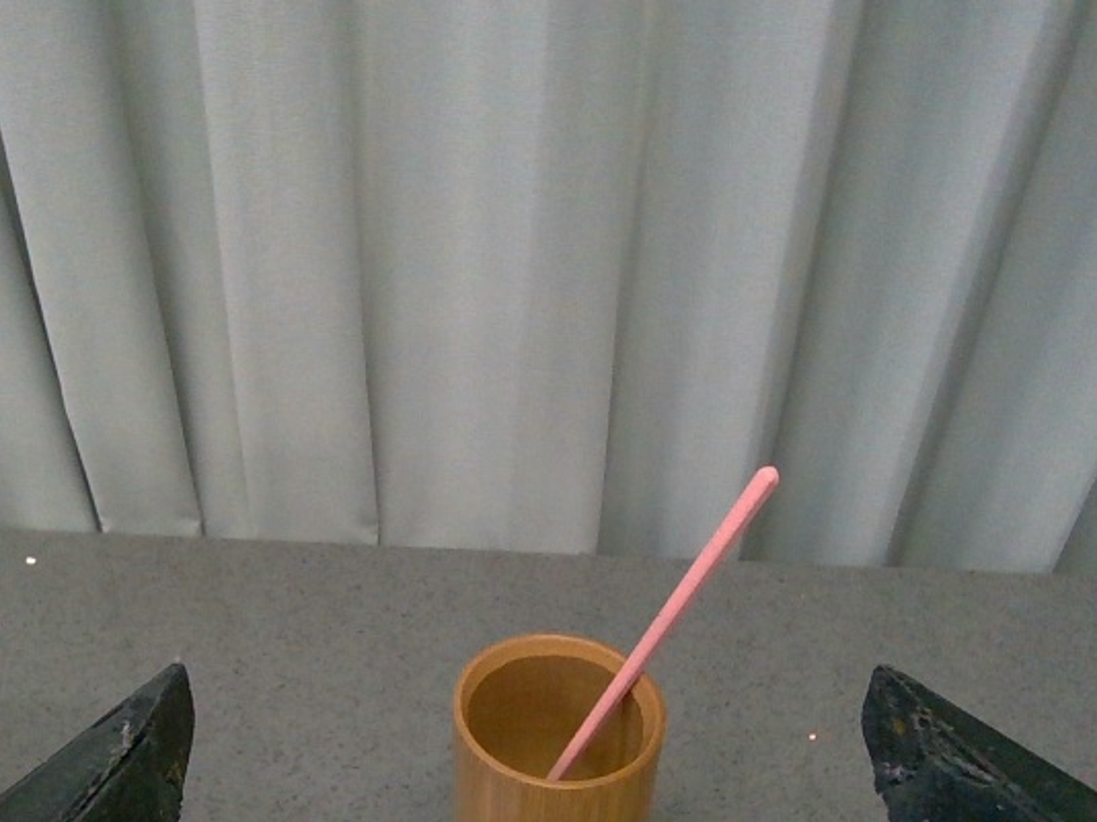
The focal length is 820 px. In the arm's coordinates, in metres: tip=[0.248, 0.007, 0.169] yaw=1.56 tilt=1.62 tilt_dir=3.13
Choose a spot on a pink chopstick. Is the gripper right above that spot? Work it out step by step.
Pink chopstick: at (761, 488)
Spot straight below the gripper: below the image
Gap right in the image ≈ 0.105 m
Gap up in the image ≈ 0.188 m
Image right, in the arm's axes = (cos(yaw), sin(yaw)) = (cos(1.56), sin(1.56)) = (0.011, 1.000)
Image up, in the arm's axes = (-sin(yaw), cos(yaw)) = (-1.000, 0.011)
Move = gap right · image right + gap up · image up = 0.105 · (0.011, 1.000) + 0.188 · (-1.000, 0.011) = (-0.187, 0.107) m
Target = tip + move = (0.248, 0.007) + (-0.187, 0.107) = (0.061, 0.114) m
Length of the move = √((-0.187)² + 0.107²) = 0.215 m
Lined up (within 0.02 m)? 0.215 ≥ 0.02, so no
